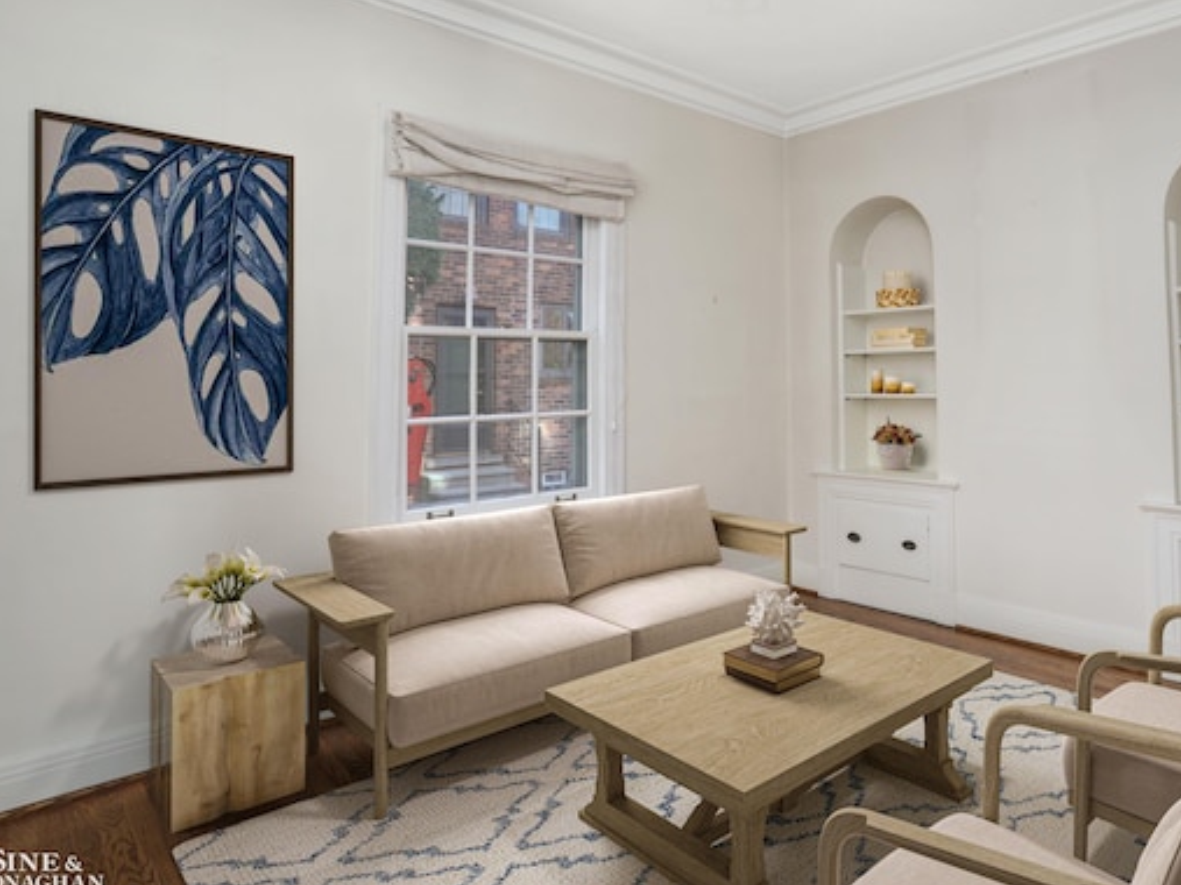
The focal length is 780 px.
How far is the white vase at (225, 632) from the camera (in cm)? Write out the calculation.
Edges: (189, 632), (260, 632)
Real size ≈ 22.1 cm
Size in pixels = 260 - 189 = 71 px
Depth = focal length × real size / size in pixels = 780 × 22.1 / 71 = 242.8 cm
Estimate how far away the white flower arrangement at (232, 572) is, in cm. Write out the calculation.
Edges: (166, 593), (283, 571)
Real size ≈ 37.9 cm
Size in pixels = √((283 - 166)² + (593 - 571)²) = 119 px
Depth = focal length × real size / size in pixels = 780 × 37.9 / 119 = 248.4 cm
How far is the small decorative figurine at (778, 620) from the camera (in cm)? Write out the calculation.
Edges: (774, 589), (774, 659)
Real size ≈ 20.6 cm
Size in pixels = 659 - 589 = 70 px
Depth = focal length × real size / size in pixels = 780 × 20.6 / 70 = 229.5 cm
